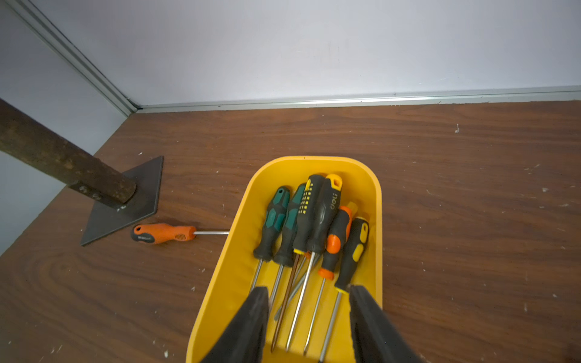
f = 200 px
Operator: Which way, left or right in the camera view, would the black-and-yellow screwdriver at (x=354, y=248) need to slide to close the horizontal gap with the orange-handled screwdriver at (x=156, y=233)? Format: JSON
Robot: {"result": "left"}
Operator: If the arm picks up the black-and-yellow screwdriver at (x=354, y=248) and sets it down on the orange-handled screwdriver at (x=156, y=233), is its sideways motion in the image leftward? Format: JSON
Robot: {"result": "yes"}
